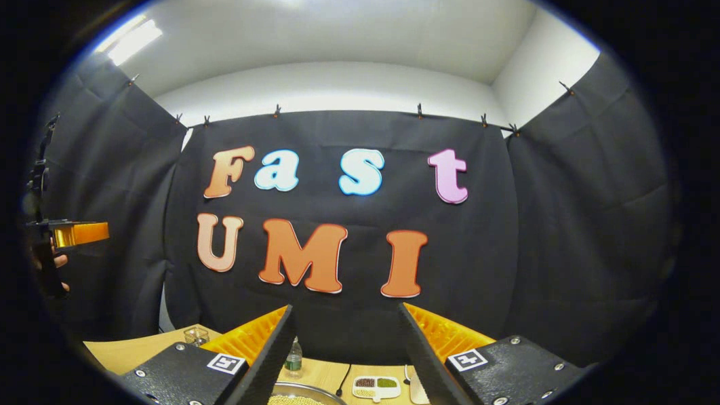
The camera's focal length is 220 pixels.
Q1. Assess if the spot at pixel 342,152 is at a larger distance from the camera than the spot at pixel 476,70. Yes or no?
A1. no

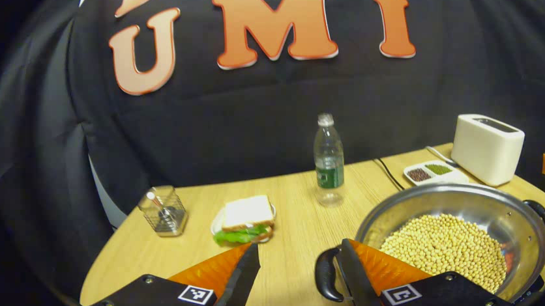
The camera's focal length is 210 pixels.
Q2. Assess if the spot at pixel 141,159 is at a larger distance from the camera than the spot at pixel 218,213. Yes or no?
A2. yes

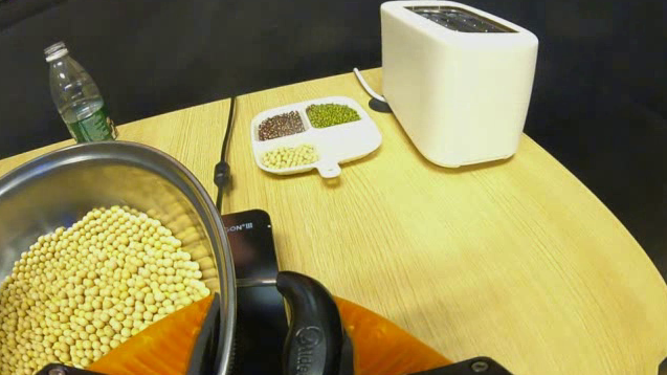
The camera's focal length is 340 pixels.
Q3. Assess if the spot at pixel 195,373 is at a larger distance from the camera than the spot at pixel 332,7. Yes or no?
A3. no

